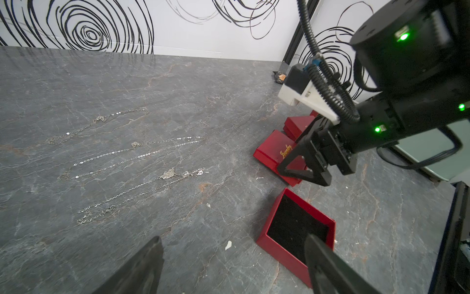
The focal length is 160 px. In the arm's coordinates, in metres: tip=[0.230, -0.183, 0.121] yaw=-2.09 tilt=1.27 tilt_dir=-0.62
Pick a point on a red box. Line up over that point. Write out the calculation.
Red box: at (291, 208)
Going straight down, the gripper lands at: (201, 279)
Gap right in the image ≈ 0.114 m
Gap up in the image ≈ 0.077 m
Image right, in the arm's axes = (cos(yaw), sin(yaw)) = (cos(-2.09), sin(-2.09)) = (-0.496, -0.868)
Image up, in the arm's axes = (-sin(yaw), cos(yaw)) = (0.868, -0.496)
Move = gap right × image right + gap up × image up = 0.114 × (-0.496, -0.868) + 0.077 × (0.868, -0.496) = (0.010, -0.137) m
Goal = tip + move = (0.230, -0.183) + (0.010, -0.137) = (0.240, -0.320) m
Distance to move = √(0.010² + (-0.137)²) = 0.137 m
Already lined up (within 0.02 m)? 0.137 ≥ 0.02, so no
